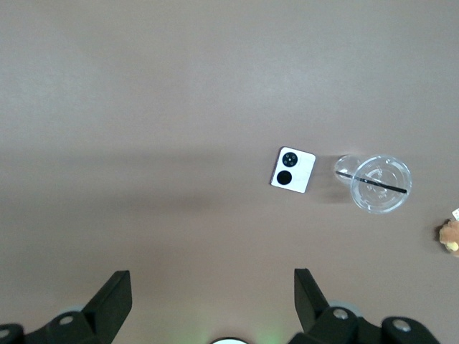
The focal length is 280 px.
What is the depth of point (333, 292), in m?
0.650
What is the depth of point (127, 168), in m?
0.603
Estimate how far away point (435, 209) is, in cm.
59.8
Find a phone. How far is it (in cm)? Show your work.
Location: (295, 164)
Opposite edges: (287, 189), (298, 150)
Size in the image = sqrt((298 - 287)^2 + (189 - 150)^2) = 41 px
Actual size: about 8.5 cm
Depth = focal length * actual size / size in the image = 280 * 8.5 / 41 = 58.0 cm
